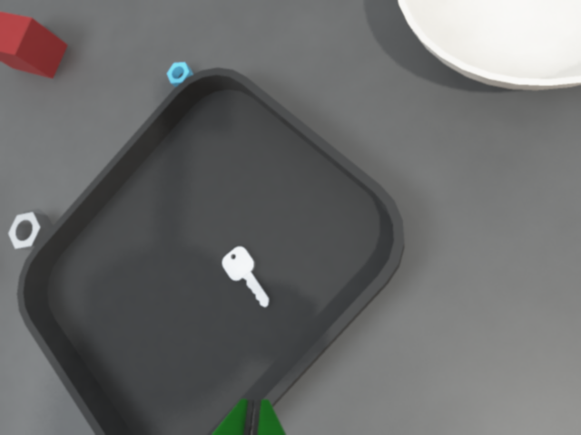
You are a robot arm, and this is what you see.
Question: need distance the block at column 29, row 45 to the key at column 244, row 271
Answer: Around 0.252 meters, point to point.

Question: Estimate the camera's range to the tray at column 165, row 280.
Answer: 0.272 meters or so.

Question: Which of these is closer to the viewer: the key at column 244, row 271 or the block at column 29, row 45?
Answer: The key sits closer.

Question: Depth estimate for the nut at column 178, row 71, please.
Answer: It's about 0.303 meters away.

